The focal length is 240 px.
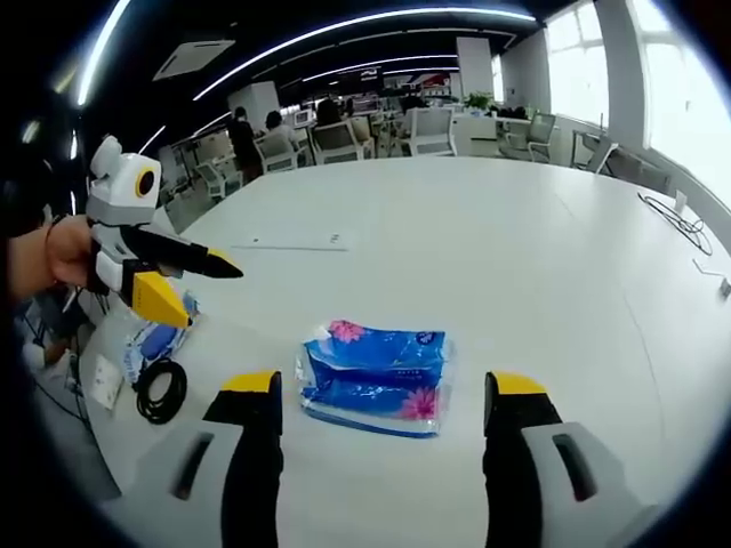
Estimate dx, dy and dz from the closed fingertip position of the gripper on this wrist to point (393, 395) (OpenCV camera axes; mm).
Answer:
(2, 55, 56)

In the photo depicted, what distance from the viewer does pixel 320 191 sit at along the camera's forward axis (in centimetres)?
66.6

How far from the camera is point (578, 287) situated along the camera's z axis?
0.250 metres

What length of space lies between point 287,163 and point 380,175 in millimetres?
2480

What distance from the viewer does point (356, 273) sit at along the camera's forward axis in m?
0.347

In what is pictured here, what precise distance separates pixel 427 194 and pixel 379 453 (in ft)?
1.672

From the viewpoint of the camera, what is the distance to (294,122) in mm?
3045

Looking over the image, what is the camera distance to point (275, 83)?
4206mm

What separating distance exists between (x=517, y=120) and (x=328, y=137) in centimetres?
228.9

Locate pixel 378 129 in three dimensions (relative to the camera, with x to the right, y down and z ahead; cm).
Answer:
(1.2, -186.4, 293.6)

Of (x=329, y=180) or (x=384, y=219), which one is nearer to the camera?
(x=384, y=219)

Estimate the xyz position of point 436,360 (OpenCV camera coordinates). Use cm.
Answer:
(4.7, 7.6, 17.9)

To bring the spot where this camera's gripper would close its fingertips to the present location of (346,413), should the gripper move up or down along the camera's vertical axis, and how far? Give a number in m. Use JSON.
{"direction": "down", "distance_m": 0.075}

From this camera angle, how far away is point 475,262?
327 mm

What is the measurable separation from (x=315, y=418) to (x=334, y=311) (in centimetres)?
13.8

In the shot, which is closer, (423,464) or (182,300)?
(423,464)

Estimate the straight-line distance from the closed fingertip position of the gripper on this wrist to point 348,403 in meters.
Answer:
0.097

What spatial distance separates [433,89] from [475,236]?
568.8cm

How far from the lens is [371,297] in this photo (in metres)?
0.304

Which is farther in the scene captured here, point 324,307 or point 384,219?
point 384,219

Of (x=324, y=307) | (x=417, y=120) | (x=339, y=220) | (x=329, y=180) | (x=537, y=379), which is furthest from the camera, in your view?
(x=417, y=120)

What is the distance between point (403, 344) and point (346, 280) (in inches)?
5.53

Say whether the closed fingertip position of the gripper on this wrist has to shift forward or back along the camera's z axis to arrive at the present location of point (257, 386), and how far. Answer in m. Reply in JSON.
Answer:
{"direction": "back", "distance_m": 0.046}

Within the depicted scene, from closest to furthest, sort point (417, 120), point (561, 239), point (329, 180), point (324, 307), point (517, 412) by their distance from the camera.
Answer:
1. point (517, 412)
2. point (324, 307)
3. point (561, 239)
4. point (329, 180)
5. point (417, 120)

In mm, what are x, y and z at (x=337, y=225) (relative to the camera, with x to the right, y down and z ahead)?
(-80, -80, 472)

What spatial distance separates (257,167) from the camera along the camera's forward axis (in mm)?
2889

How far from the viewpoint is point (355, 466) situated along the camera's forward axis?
0.148 meters
